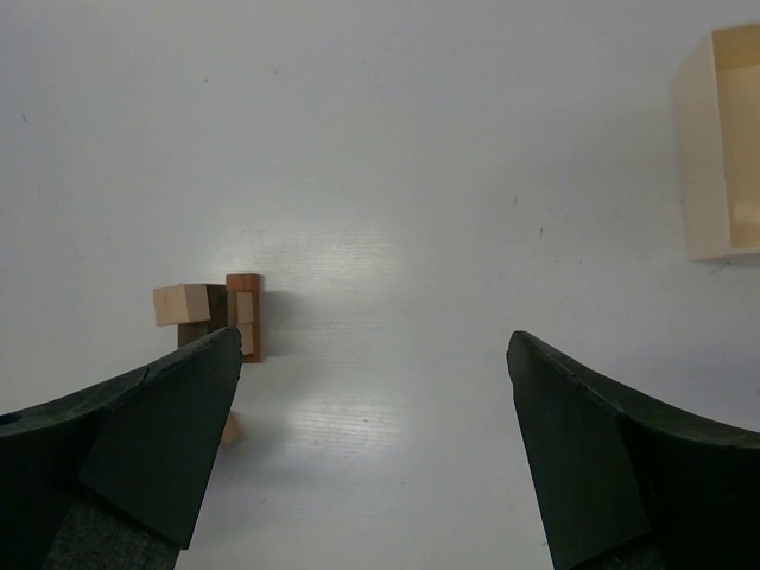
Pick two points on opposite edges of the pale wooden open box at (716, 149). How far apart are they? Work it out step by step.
True span ≈ 16.8 cm
Edge pixels: (716, 30), (716, 259)
Span in the image = 259 − 30 = 229 px
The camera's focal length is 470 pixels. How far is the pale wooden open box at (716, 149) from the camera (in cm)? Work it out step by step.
Distance = focal length × true span ÷ span in the image = 470 × 16.8 ÷ 229 = 34.5 cm
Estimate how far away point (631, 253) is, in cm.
40.8
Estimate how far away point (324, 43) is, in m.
0.471
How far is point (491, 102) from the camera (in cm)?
43.6
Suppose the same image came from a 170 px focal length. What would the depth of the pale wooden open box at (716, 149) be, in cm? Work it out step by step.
Distance = focal length × true span ÷ span in the image = 170 × 16.8 ÷ 229 = 12.5 cm
